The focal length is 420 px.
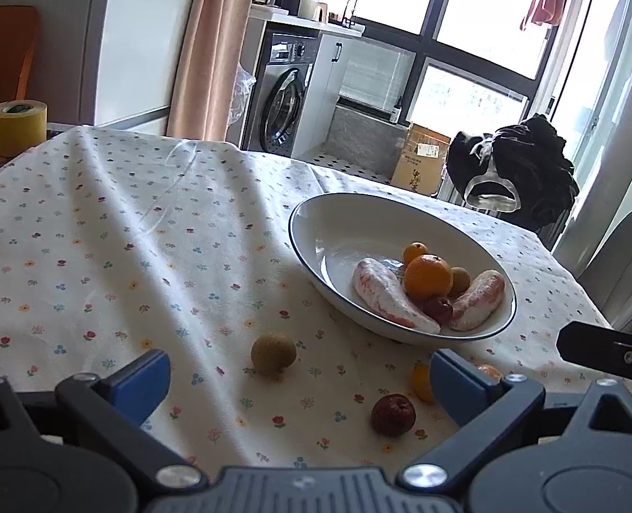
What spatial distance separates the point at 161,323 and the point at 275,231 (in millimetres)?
155

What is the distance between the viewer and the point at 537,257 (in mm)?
529

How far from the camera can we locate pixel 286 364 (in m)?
0.25

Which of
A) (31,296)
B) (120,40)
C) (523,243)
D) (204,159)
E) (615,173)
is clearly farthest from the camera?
(615,173)

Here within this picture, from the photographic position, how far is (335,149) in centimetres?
293.4

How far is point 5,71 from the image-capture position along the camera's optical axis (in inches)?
28.57

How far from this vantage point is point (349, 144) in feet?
9.49

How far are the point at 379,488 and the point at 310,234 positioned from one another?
0.30m

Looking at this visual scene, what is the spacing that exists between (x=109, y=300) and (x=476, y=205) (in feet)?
3.96

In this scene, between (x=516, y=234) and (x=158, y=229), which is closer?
(x=158, y=229)

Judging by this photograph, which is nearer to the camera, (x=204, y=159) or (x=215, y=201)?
(x=215, y=201)

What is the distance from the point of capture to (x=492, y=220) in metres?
0.60

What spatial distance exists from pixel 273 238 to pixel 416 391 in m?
0.18

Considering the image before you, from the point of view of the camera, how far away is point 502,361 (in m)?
0.32

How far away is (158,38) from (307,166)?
74.4 centimetres

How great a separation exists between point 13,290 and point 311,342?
212 millimetres

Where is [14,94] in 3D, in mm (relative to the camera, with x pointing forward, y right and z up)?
(731, -691, 374)

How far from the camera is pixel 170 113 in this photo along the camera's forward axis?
117.0 cm

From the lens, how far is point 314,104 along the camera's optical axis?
7.774ft

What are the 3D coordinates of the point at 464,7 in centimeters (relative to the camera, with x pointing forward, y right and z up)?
(228.8, 99.4, 163.3)

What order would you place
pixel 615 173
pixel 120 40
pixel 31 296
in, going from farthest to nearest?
pixel 615 173, pixel 120 40, pixel 31 296

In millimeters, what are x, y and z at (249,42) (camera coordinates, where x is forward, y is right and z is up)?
(1480, -257, 836)

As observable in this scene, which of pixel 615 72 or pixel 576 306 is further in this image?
pixel 615 72
